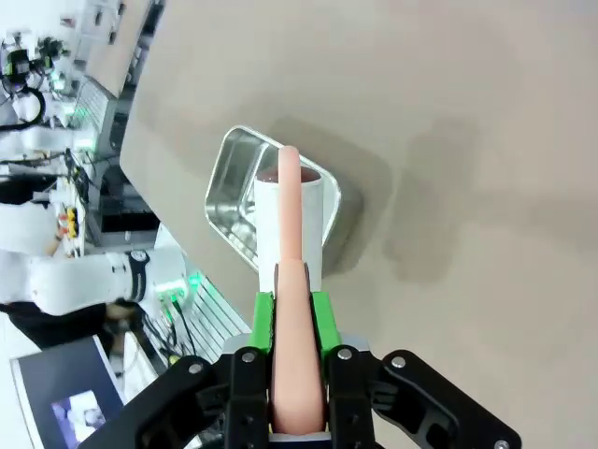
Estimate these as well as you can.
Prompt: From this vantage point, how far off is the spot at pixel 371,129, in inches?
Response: About 12.8 inches

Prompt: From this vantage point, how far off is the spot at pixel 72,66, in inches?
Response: About 106.0 inches

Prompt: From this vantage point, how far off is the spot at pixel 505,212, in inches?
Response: About 9.6 inches

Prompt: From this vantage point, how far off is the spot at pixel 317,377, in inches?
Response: About 4.1 inches

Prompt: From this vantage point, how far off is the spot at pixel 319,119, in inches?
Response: About 14.4 inches

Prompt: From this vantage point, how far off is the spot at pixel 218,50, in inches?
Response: About 19.3 inches

